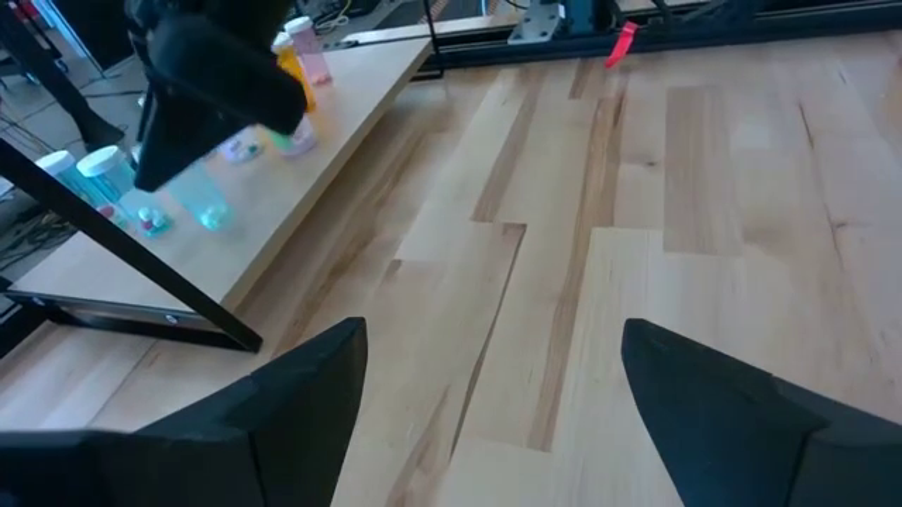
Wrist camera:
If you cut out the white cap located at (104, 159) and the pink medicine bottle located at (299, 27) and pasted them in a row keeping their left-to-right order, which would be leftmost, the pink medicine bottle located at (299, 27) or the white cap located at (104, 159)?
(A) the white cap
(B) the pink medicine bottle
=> A
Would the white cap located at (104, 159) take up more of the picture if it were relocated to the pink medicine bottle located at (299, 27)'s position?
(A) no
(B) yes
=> A
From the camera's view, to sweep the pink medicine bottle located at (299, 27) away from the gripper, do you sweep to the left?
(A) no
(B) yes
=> B
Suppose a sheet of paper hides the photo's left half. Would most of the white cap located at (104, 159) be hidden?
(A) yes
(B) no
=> A
